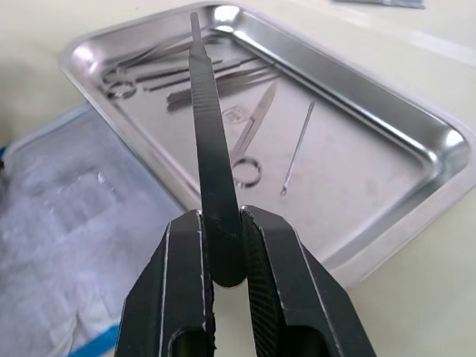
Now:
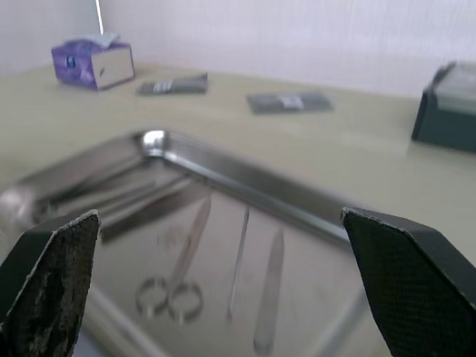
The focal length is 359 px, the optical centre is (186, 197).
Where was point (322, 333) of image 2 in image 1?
[366, 218]
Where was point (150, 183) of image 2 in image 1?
[217, 60]
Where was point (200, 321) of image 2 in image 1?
[257, 190]
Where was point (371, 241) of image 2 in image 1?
on the gripper
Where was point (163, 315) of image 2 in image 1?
hidden
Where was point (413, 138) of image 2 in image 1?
out of view
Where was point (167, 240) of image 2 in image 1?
[231, 116]
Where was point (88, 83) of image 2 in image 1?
out of view
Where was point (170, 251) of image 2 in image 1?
[233, 127]
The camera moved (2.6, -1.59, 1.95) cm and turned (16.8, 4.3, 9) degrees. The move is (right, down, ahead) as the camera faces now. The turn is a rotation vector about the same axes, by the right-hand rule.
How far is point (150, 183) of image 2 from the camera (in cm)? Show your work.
In image 1: (217, 60)
Lens distortion: small
Without the rotation = (217, 60) rotated by (-16.8, -4.3, -9) degrees = (176, 170)
Shift in x = 176 - 150 = 26 px
Pixels from centre = 176 - 186 = -10 px
Depth = (focal length · move right - pixels from centre · move ahead) / shift = (359 · 2.6 - (-10) · 1.95) / 26 = (933.4 - (-19.5)) / 26 = 952.9 / 26 = 36.6 cm
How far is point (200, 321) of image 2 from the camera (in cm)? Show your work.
In image 1: (257, 190)
Lens distortion: small
Without the rotation = (257, 190) rotated by (-16.8, -4.3, -9) degrees = (238, 287)
Shift in x = 238 - 200 = 38 px
Pixels from centre = 238 - 186 = 52 px
Depth = (focal length · move right - pixels from centre · move ahead) / shift = (359 · 2.6 - 52 · 1.95) / 38 = (933.4 - 101.4) / 38 = 832 / 38 = 21.9 cm
